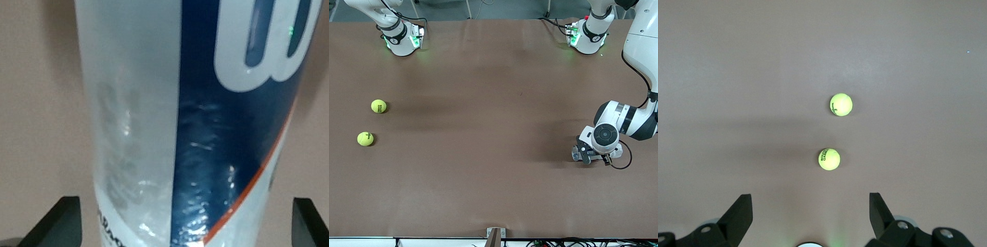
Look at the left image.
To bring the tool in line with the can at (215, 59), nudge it right.
